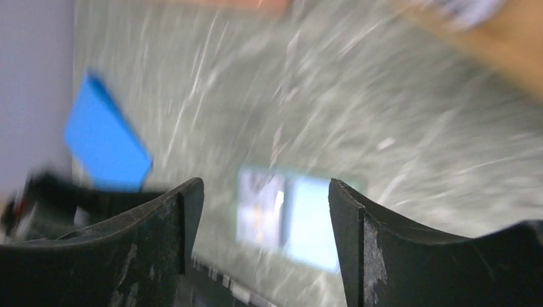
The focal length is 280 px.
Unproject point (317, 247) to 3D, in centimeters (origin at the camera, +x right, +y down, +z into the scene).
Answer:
(4.4, 10.2, 29.6)

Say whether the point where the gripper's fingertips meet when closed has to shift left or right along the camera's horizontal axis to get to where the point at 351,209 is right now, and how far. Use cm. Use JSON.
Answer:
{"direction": "right", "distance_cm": 3.3}

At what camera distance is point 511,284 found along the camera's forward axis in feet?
0.12

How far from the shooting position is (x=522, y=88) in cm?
20.6

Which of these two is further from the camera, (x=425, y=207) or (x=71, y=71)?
(x=71, y=71)

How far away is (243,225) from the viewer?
340mm

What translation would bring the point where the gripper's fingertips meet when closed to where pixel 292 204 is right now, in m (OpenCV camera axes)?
(0.024, 0.039, 0.157)

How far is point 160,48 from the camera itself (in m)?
0.42

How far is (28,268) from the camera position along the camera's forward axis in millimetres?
46

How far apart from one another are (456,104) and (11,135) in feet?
2.34

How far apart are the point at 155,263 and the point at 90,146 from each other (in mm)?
528

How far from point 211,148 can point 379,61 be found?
0.766 feet

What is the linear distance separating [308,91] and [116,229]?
0.809ft

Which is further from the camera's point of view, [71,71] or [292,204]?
[71,71]

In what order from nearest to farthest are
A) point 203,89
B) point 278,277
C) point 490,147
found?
1. point 490,147
2. point 278,277
3. point 203,89

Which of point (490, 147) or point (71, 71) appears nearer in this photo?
point (490, 147)

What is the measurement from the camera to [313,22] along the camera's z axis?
287mm

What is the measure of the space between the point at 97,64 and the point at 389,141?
52.7cm

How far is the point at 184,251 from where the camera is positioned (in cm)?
11.8

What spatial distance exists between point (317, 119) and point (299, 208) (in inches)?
3.86

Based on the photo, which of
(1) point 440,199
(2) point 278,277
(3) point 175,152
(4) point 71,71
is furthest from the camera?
(4) point 71,71

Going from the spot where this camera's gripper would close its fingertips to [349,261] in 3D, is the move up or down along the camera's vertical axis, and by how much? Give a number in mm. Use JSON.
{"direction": "down", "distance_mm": 24}

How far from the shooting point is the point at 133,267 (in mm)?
77

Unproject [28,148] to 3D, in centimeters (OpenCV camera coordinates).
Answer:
(-49.3, -0.8, 54.6)

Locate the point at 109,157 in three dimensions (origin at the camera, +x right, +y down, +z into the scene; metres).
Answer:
(-0.299, 0.010, 0.496)

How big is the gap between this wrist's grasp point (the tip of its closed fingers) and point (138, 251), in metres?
0.08

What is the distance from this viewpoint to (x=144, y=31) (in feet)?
1.42
